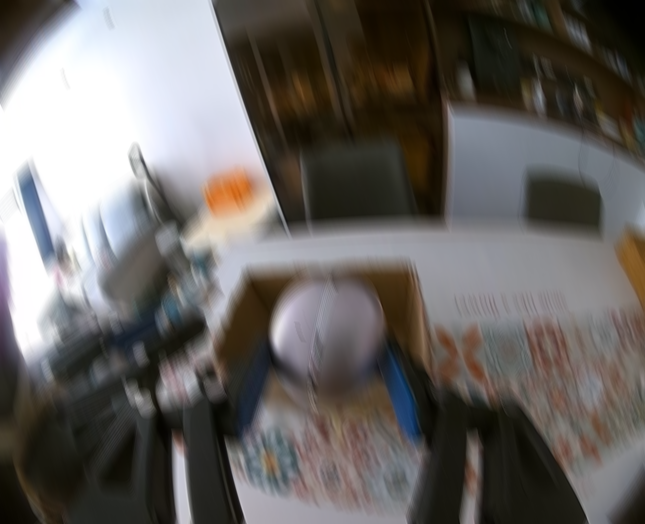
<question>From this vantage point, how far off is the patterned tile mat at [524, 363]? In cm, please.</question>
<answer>29.2 cm</answer>
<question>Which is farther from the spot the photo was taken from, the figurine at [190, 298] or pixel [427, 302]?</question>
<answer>pixel [427, 302]</answer>
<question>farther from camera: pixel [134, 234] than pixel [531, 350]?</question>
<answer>yes</answer>
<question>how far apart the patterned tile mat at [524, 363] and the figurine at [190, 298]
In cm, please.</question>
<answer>45.4 cm</answer>
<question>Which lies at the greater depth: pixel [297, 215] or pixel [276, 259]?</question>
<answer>pixel [297, 215]</answer>
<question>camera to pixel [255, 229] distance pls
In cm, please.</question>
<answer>120.8 cm</answer>
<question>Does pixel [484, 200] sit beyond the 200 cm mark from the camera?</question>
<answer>no</answer>
